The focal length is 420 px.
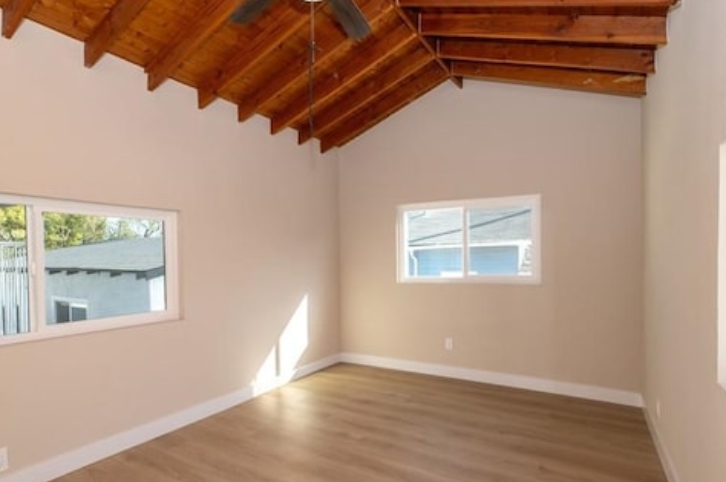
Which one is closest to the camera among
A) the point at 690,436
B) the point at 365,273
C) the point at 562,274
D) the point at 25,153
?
the point at 690,436

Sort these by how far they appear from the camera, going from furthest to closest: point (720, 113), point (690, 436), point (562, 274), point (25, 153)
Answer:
point (562, 274), point (25, 153), point (690, 436), point (720, 113)

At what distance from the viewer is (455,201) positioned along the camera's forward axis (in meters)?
4.81

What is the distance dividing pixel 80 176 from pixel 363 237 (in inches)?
127

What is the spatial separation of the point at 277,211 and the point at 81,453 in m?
2.77

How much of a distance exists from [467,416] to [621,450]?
1135 millimetres

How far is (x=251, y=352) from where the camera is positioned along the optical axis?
4.19 m

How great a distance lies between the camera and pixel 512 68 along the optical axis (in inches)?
155

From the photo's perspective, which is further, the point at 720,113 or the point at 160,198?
the point at 160,198

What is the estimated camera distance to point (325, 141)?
17.3 ft

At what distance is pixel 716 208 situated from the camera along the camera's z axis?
172cm

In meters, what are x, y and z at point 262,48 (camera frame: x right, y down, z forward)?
(-0.79, -1.50, 3.36)

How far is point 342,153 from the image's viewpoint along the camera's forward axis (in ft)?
18.4

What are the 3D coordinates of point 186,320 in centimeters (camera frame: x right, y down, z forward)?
(-154, 70, 357)

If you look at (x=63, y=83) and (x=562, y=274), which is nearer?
(x=63, y=83)

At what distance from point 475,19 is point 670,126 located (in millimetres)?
1567

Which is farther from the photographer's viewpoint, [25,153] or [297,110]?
[297,110]

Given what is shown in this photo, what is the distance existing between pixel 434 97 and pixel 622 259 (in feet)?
8.63

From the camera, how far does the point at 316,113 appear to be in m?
4.66

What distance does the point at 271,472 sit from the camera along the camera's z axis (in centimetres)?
269

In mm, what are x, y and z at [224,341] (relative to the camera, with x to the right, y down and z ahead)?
(-1326, 968, 3911)

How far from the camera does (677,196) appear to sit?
2360 millimetres

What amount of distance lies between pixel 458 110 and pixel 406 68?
91 centimetres
